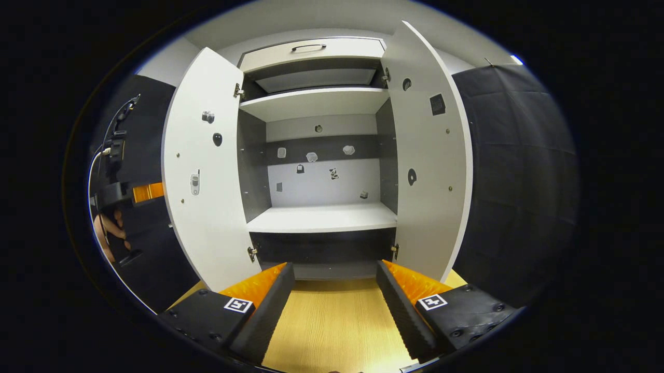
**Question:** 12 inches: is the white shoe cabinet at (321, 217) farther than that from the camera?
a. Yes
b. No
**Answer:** a

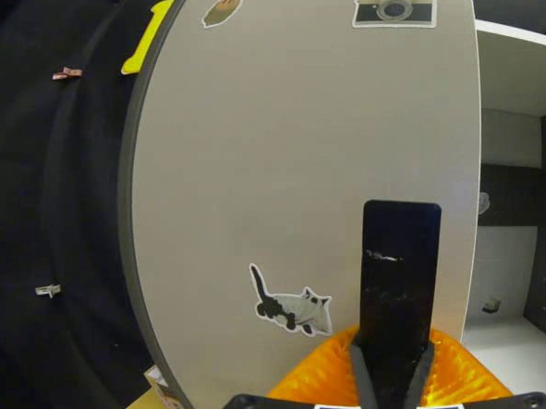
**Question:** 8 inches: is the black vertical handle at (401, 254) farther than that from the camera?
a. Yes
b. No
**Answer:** b

